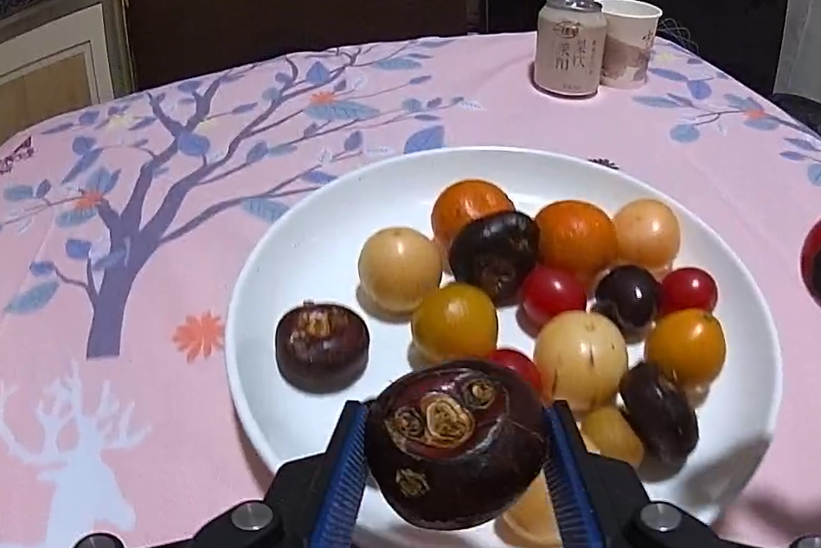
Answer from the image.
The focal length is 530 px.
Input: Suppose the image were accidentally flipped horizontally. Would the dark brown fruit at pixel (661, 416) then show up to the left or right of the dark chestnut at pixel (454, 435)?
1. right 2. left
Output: 2
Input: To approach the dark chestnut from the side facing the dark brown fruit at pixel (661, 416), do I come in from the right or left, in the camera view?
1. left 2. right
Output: 2
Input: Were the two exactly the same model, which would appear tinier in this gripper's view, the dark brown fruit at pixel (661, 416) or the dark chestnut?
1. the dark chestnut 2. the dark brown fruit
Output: 2
